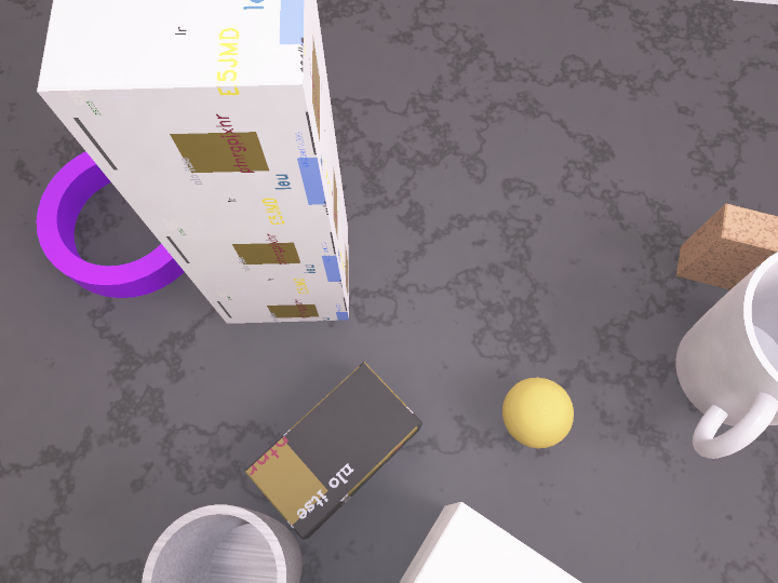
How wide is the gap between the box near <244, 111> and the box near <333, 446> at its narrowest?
Around 35 mm.
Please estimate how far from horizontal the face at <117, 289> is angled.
Around 89°.
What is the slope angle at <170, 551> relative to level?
Around 89°.
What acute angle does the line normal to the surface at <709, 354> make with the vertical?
Around 85°.
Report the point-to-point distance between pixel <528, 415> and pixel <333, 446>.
Around 108 mm.
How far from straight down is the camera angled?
Around 20°.
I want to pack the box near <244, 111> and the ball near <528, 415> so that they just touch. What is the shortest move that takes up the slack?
Around 106 mm.
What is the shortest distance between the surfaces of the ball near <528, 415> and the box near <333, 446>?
Around 47 mm.
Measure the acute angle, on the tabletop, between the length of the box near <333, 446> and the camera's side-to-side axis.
Around 43°.
